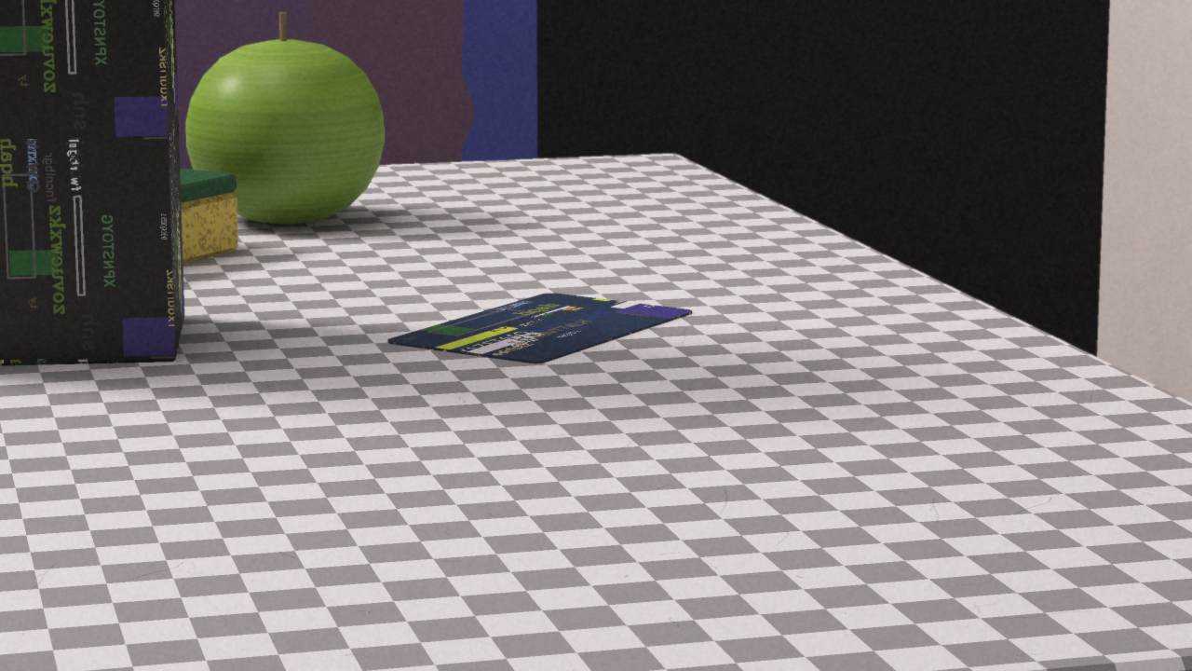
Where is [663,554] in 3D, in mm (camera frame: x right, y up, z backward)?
(14, -46, -589)

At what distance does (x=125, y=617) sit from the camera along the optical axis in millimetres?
547

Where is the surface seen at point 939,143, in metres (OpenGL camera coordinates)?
(0.532, 0.298, -4.296)

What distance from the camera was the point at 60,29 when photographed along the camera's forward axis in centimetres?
75.3

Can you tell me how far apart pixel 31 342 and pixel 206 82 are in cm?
23.2

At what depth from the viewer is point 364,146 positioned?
3.218 feet

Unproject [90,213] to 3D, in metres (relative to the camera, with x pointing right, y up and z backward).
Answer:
(-0.139, 0.033, -0.764)

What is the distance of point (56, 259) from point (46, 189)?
2.0cm

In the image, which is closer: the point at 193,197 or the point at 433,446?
the point at 433,446

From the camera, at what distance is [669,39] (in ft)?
14.78

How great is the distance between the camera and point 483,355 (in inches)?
30.74

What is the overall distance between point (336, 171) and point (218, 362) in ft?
0.69

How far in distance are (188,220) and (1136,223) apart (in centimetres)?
47.3

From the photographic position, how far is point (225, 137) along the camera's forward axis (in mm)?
968

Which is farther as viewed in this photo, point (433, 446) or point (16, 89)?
point (16, 89)

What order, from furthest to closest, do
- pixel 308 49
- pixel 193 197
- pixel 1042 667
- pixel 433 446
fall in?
pixel 308 49
pixel 193 197
pixel 433 446
pixel 1042 667

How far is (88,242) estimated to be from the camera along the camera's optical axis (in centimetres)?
76.5

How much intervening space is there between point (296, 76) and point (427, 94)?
47.9cm

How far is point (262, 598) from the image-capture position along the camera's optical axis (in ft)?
1.83

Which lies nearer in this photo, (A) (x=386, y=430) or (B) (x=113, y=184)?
(A) (x=386, y=430)

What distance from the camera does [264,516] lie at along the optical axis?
618mm

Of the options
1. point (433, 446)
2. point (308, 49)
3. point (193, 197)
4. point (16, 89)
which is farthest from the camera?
point (308, 49)

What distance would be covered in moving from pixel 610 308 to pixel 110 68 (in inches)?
6.91
